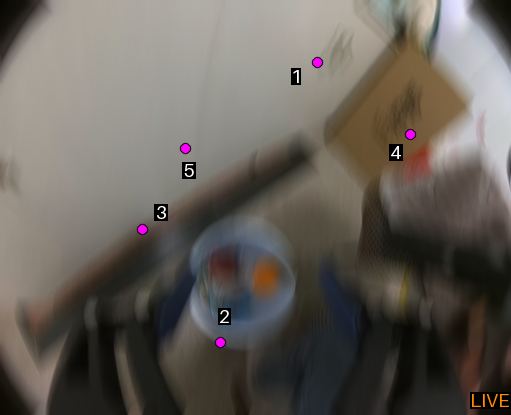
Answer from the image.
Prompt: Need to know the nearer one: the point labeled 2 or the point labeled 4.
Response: the point labeled 2

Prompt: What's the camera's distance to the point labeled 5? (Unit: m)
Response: around 0.40 m

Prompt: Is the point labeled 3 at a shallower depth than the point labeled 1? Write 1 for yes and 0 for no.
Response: 0

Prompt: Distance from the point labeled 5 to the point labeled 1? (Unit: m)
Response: around 0.41 m

